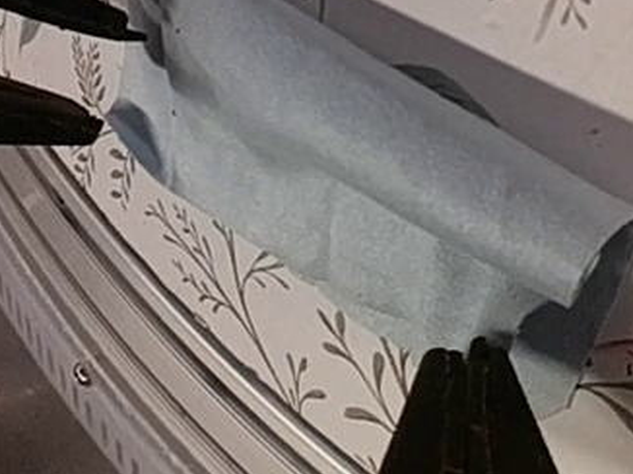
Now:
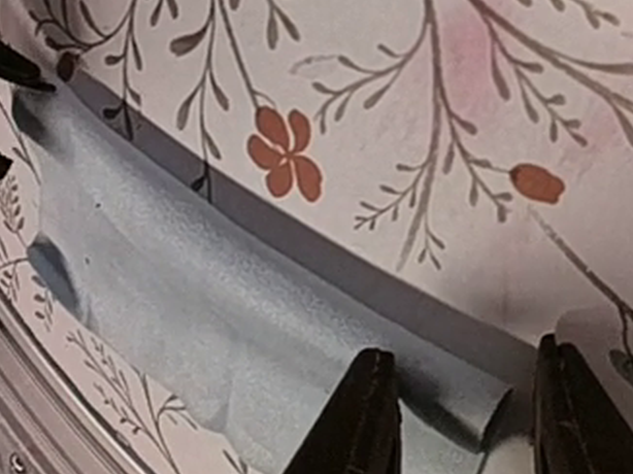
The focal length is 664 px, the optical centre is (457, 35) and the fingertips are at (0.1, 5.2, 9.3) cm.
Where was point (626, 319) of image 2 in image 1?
out of view
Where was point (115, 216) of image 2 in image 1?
[206, 56]
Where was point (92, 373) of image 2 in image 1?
[171, 248]
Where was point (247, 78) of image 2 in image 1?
out of view
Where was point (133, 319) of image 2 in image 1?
[221, 169]
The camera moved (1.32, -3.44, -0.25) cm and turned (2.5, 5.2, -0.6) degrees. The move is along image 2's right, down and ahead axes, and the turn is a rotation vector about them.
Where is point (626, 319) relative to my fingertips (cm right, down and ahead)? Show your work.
In image 1: out of view, so can't triangulate
Depth ≈ 8.9 cm
Right of the camera ≈ 2.5 cm
Down from the camera ≈ 4.2 cm
From the fingertips = (right, down, depth) - fingertips = (2.5, 4.2, 8.9) - (0.1, 5.2, 9.3) = (2.4, -1.0, -0.4) cm
Between the fingers? maybe
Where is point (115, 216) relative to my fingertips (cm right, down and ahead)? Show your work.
In image 1: (206, 56)
Lens distortion: too large to triangulate
Depth ≈ 13.8 cm
Right of the camera ≈ -8.1 cm
Down from the camera ≈ 4.3 cm
From the fingertips = (right, down, depth) - fingertips = (-8.1, 4.3, 13.8) - (0.1, 5.2, 9.3) = (-8.2, -0.9, 4.5) cm
Between the fingers? no
